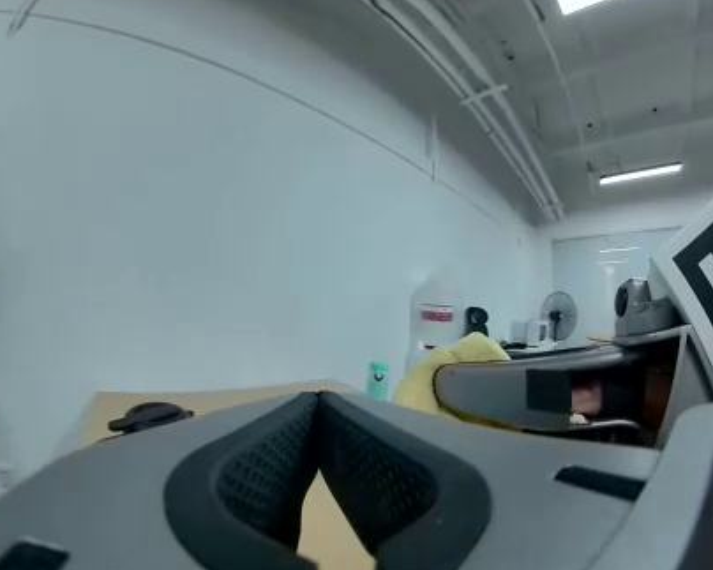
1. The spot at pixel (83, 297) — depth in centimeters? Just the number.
66
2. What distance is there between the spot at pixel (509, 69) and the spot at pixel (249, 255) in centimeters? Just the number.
346
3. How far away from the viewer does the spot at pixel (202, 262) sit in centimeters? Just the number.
97
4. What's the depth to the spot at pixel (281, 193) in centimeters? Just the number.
122
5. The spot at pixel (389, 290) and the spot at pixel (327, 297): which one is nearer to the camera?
spot at pixel (327, 297)
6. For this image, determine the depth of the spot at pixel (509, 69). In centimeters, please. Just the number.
235
